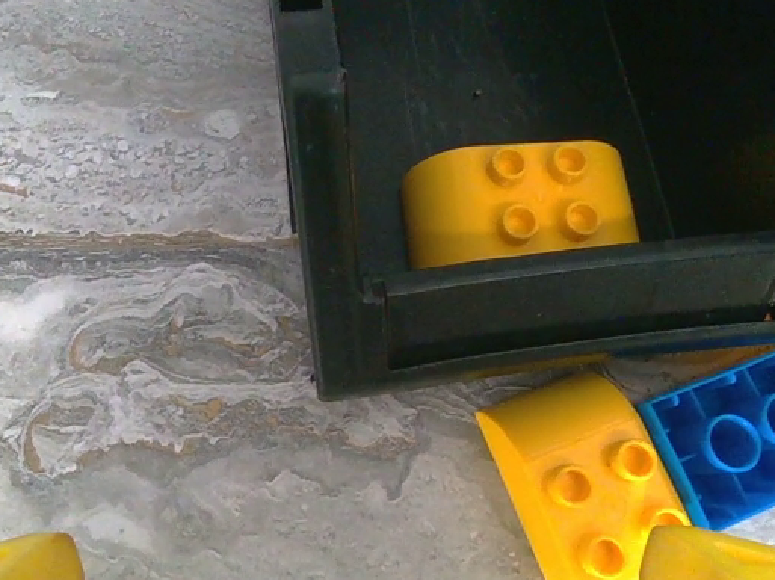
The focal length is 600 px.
Sorting the yellow lego seen at column 576, row 499 and the blue lego seen at column 750, row 438 by pixel x in ascending order, which comes first, the yellow lego seen at column 576, row 499 or the blue lego seen at column 750, row 438?
the yellow lego
If a robot used the yellow lego seen at column 576, row 499's position as its estimate of where the blue lego seen at column 750, row 438 is, which way would that estimate be off in the image, left or right?
left
